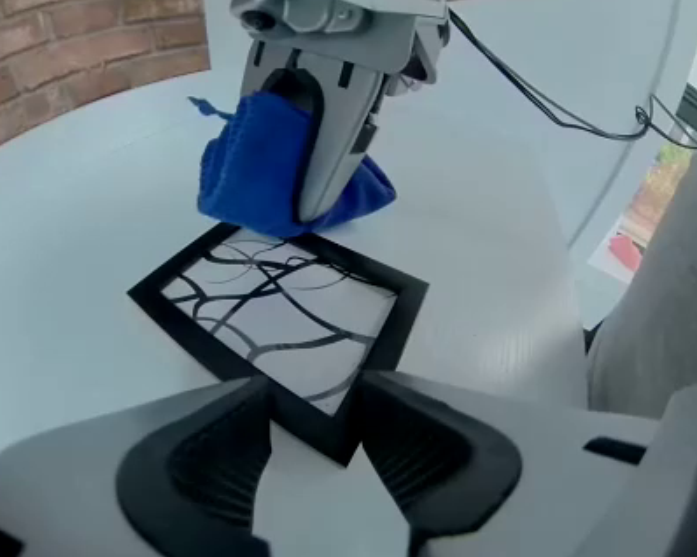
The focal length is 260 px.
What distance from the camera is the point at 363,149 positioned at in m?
0.145

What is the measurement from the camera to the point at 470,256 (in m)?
0.205

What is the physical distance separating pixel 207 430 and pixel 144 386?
0.090 m

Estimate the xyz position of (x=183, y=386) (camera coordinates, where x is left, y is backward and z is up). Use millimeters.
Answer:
(80, -113, -56)

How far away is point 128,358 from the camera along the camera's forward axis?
11.4cm

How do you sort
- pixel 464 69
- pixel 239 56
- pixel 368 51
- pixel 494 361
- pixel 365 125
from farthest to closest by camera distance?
pixel 464 69, pixel 239 56, pixel 494 361, pixel 365 125, pixel 368 51

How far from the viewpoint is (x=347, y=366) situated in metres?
0.133

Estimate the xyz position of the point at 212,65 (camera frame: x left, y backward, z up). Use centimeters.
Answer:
(23.5, -34.3, 38.0)

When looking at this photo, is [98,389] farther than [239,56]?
No

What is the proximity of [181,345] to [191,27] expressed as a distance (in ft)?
1.973

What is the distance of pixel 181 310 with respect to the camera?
0.434 ft

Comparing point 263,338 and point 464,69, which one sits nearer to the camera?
point 263,338

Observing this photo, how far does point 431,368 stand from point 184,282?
0.155m

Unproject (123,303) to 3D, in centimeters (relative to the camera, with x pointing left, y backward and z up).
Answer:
(14.1, -13.3, -2.0)

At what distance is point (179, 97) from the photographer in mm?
327

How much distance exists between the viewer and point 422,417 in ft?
0.227

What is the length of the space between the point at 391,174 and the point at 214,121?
0.322 meters

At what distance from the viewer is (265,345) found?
13.2 centimetres

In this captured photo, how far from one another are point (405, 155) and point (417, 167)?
0.114 ft

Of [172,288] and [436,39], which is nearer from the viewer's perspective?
[436,39]

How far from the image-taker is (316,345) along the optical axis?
0.137m

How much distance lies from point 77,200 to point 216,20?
367 millimetres

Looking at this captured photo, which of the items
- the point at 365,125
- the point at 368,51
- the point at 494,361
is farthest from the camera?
the point at 494,361
